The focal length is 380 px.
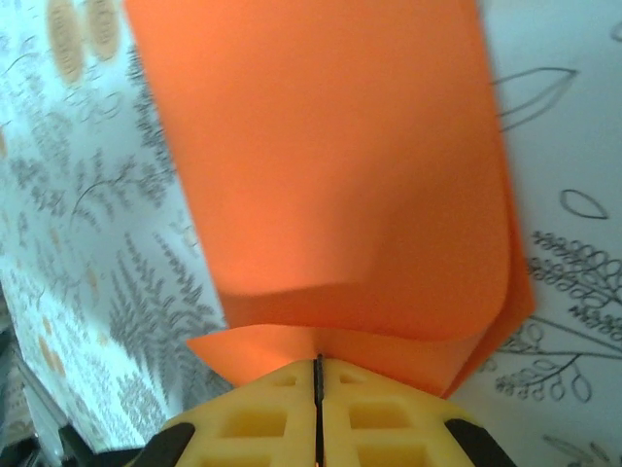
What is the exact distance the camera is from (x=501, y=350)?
74 millimetres

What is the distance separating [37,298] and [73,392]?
0.091 metres

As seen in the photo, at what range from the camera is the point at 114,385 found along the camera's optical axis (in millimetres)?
250

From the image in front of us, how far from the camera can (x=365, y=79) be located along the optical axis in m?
0.078

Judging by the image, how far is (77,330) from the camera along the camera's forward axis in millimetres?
277

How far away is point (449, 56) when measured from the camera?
0.220ft

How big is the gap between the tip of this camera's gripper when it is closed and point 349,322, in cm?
1.5

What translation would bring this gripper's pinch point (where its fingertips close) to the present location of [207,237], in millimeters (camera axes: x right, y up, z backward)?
(-38, 34, -37)

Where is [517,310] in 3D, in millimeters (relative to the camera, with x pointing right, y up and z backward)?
(38, -14, -70)

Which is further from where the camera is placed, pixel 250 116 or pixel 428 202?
pixel 250 116

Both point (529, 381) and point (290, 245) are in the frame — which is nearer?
point (529, 381)

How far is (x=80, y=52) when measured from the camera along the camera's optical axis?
16.3 cm

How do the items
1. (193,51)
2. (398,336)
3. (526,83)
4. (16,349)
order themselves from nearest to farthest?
(526,83) < (398,336) < (193,51) < (16,349)

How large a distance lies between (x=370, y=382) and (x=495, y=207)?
0.136ft

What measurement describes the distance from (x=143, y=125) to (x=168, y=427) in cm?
11.6

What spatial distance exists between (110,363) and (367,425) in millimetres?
229

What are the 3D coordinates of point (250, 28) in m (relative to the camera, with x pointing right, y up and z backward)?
(-0.016, 0.051, -0.095)

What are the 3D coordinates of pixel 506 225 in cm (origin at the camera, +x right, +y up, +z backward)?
(3.5, 0.1, -6.8)

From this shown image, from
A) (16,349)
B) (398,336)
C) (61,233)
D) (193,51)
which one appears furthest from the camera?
(16,349)

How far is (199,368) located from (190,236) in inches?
2.37

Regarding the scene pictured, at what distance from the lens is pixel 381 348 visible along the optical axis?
8.6cm

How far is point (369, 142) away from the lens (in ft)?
0.268

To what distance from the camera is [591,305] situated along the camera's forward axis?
0.062 meters

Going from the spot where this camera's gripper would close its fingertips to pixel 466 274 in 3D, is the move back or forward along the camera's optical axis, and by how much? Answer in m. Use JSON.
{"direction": "back", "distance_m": 0.019}

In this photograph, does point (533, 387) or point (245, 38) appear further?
point (245, 38)

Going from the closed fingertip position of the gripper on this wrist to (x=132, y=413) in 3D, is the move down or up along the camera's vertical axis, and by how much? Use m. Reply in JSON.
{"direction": "down", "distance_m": 0.080}
